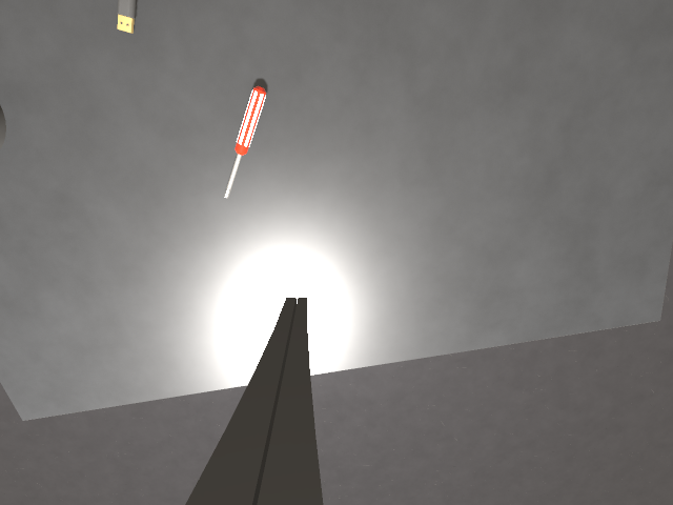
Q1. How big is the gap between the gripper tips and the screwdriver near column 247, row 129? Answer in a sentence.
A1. Measured from the fingertips, the screwdriver near column 247, row 129 is 29.5 centimeters away.

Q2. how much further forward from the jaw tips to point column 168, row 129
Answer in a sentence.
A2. Along the tool axis, point column 168, row 129 sits beyond the tool tip by 29.4 centimeters.

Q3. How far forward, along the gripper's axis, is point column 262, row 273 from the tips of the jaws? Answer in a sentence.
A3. The gripper's remaining advance to be level with point column 262, row 273 is 29.5 centimeters.

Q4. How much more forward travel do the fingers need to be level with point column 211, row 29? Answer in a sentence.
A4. Point column 211, row 29 lies ahead of the gripper tips, along the gripper axis, by 29.6 centimeters.

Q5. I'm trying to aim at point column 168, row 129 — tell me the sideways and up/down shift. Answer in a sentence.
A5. For the TCP to aim directly at point column 168, row 129, the required in-plane correction is 15.1 centimeters to the left and 3.9 centimeters up.

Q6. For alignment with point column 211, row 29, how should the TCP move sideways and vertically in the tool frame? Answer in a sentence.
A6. In the plane at right angles to the fingers, the tool must move to align with point column 211, row 29 by 10.0 centimeters to the left and 12.6 centimeters up.

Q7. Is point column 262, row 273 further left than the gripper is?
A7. yes

